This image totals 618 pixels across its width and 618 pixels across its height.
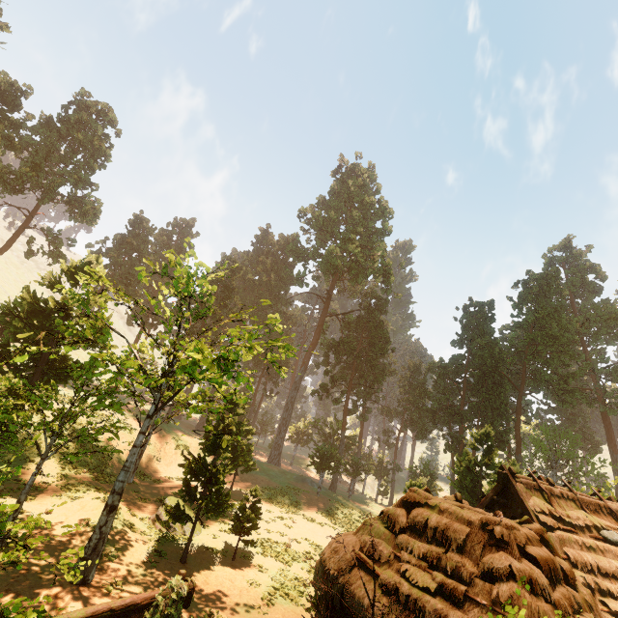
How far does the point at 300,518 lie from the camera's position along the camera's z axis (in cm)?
2772

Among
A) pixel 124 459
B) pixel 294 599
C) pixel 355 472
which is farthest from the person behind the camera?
pixel 355 472

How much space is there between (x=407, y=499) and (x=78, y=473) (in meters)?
21.8

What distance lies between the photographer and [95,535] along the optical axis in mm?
11844

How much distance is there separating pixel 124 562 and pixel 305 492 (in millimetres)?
23426

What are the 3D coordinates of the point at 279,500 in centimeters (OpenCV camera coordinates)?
(-293, 1909, 3078)

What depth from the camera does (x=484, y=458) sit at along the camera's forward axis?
28719 mm

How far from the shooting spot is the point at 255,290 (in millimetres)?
53344

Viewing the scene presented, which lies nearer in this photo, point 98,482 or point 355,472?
point 98,482

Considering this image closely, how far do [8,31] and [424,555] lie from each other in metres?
45.3

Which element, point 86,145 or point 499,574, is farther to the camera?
point 86,145

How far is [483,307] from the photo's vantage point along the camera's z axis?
189ft

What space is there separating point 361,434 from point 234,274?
1262 inches

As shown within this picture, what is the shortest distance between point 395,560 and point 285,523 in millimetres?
19466

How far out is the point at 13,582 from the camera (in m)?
10.4

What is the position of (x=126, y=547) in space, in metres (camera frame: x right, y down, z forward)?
(-8.67, 11.33, 14.65)

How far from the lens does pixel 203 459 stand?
16438 millimetres

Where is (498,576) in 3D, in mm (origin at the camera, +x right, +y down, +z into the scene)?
(4610, 6511, 7508)

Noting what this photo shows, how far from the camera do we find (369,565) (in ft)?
29.1

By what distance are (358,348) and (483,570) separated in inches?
1600

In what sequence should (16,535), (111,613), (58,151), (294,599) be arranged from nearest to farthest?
(111,613), (16,535), (294,599), (58,151)

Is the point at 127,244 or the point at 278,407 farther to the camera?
the point at 278,407

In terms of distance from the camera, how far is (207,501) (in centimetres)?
1504
